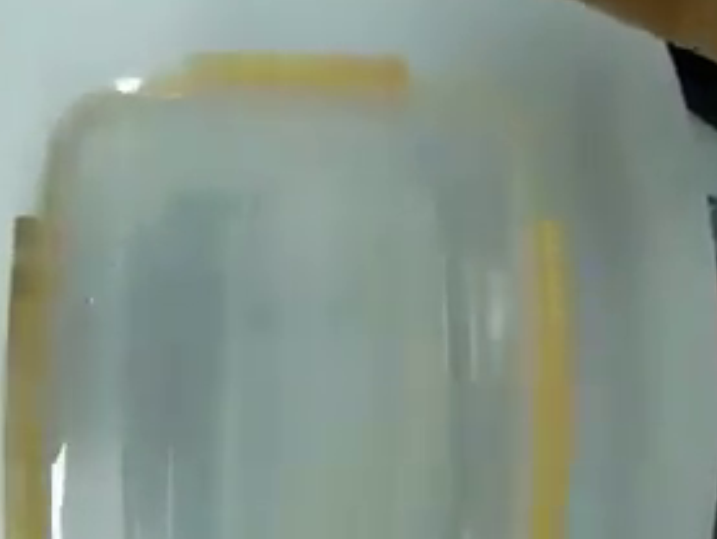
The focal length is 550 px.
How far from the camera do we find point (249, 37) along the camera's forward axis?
222mm

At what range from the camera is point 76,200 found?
0.198 metres

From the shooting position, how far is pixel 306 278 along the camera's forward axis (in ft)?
0.664

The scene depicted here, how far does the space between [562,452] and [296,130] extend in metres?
0.167

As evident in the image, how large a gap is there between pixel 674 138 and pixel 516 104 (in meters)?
0.093

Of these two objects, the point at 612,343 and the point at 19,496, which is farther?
the point at 612,343

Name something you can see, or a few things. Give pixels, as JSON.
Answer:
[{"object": "clear storage box", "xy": [291, 366]}]

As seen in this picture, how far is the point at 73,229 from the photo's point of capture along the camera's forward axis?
195 mm

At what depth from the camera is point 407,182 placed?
0.708 feet

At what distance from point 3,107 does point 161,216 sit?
0.099 meters

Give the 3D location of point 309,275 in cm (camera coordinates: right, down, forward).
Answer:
(-1.8, 0.2, 20.3)

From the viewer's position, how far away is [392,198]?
214 mm

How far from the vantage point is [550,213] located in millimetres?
222

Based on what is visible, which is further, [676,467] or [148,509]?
[676,467]

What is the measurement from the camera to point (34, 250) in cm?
19.1

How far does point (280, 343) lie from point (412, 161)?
89 mm

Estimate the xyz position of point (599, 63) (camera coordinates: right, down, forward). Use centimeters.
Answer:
(12.5, -10.5, 24.5)
